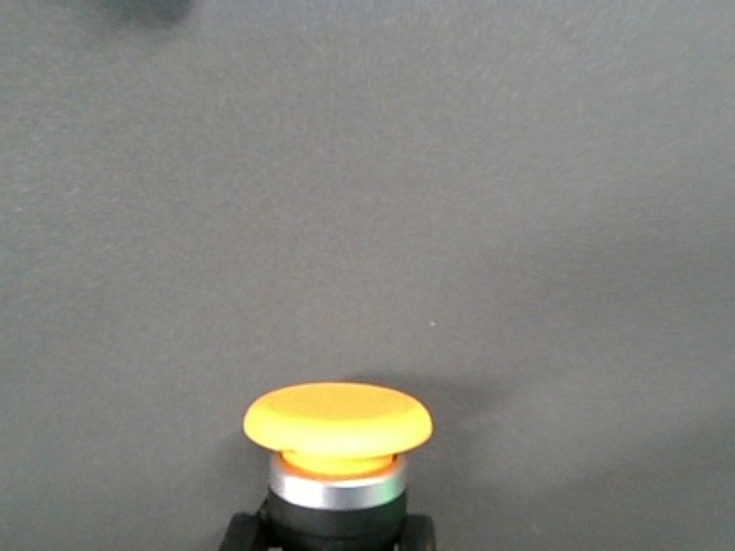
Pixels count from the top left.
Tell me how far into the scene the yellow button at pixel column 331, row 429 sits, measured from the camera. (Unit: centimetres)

I'd say 13.8 centimetres.

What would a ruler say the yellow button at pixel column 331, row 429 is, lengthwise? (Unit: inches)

I'd guess 1.5 inches.

